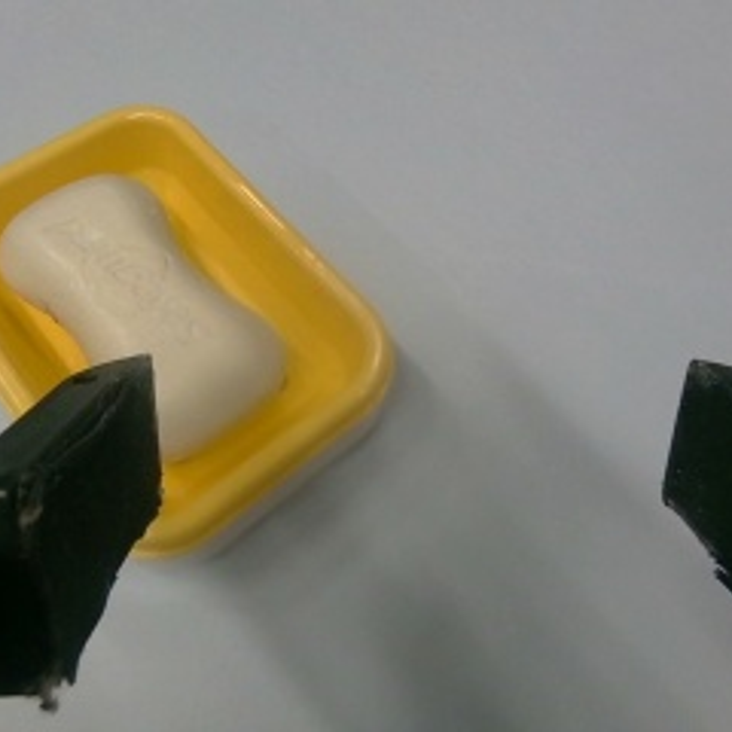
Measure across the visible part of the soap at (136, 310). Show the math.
True span ~ 3.7 cm
Edges: (88, 354), (191, 263)
Span in the image = sqrt((191 - 88)**2 + (354 - 263)**2) = 137 px
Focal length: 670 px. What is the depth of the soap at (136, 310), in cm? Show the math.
Depth = focal length * true span / span in the image = 670 * 3.7 / 137 = 18.1 cm
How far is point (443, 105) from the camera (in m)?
0.276
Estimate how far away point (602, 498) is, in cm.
20.5
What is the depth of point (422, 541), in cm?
19.5
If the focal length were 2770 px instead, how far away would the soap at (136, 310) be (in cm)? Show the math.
Depth = focal length * true span / span in the image = 2770 * 3.7 / 137 = 74.8 cm
